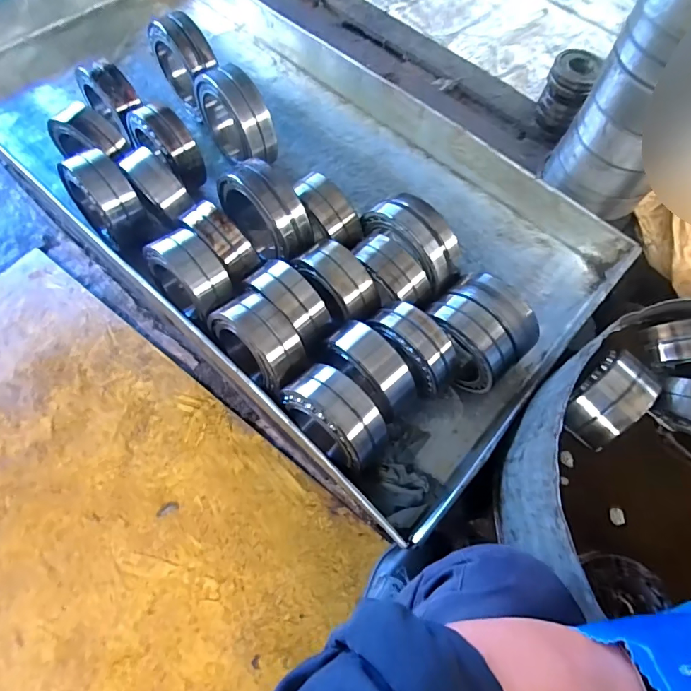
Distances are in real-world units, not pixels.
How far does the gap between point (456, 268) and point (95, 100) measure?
2.527ft

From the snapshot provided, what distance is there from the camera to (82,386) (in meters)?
0.830

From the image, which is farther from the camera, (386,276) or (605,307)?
(605,307)

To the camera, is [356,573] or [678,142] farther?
[678,142]

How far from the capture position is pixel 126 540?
732 mm

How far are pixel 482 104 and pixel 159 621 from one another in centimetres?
127.5

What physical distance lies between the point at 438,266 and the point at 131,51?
0.937m

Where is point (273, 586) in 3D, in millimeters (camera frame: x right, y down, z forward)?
(-120, 402, 727)

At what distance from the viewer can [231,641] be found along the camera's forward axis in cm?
67.7

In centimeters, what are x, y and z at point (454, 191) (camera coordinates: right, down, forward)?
(23.8, -33.7, 95.1)

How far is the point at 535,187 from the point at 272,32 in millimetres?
705

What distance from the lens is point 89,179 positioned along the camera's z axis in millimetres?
705

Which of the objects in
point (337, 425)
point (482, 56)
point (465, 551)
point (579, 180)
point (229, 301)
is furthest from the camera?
point (482, 56)

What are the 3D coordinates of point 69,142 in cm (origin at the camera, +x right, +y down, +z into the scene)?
(-50.1, -36.9, 79.1)

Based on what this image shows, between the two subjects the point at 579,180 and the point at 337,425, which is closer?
the point at 337,425

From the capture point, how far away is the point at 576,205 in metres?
0.839

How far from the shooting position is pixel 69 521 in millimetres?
753

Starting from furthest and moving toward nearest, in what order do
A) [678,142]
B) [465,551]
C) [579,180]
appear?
[678,142], [579,180], [465,551]

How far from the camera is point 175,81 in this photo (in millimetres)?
957

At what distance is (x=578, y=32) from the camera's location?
1.312 metres

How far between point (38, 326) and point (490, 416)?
0.884m

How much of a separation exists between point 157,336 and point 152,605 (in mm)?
481

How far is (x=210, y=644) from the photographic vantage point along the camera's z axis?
70.2 cm
